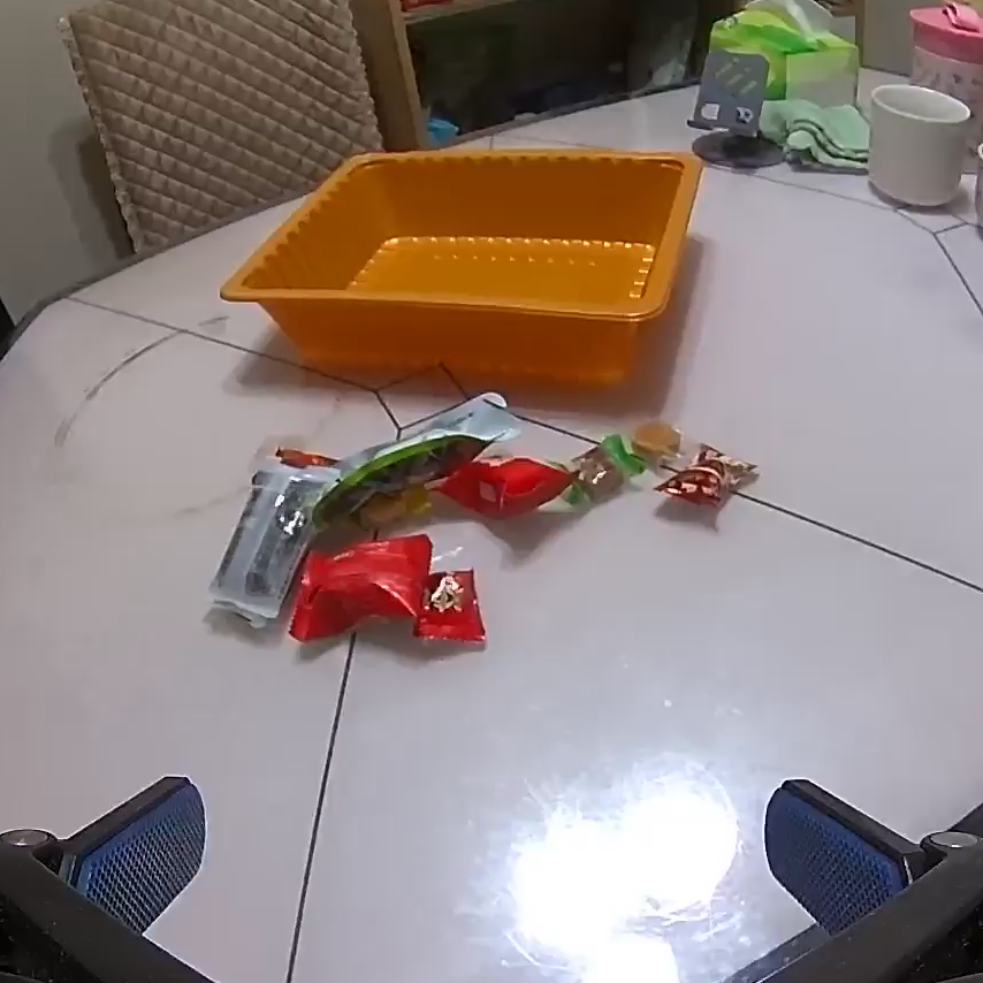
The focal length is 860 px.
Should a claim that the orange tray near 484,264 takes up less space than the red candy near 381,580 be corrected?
yes
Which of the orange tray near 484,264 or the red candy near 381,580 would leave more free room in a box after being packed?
the red candy
